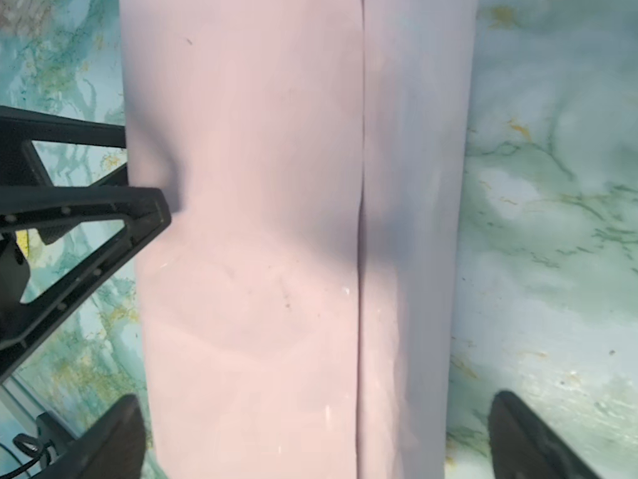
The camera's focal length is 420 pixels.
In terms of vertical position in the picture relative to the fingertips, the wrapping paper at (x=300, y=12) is further up.
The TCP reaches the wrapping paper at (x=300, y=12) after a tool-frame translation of 0.00 meters left, 0.07 meters up and 0.07 meters forward.
